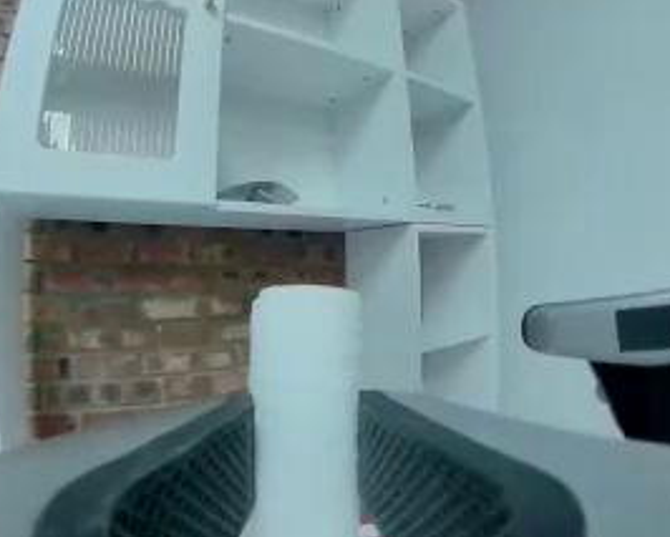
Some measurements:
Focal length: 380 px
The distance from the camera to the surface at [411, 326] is 76.0 cm.
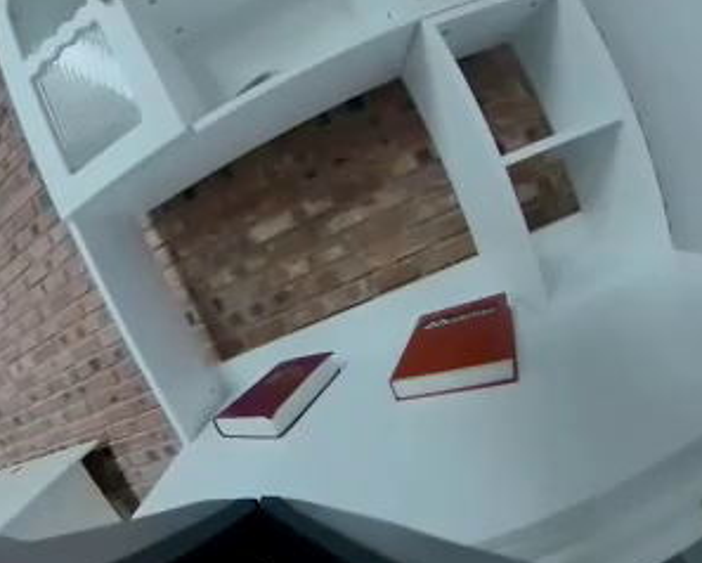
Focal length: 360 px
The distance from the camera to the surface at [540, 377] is 42.1 cm.
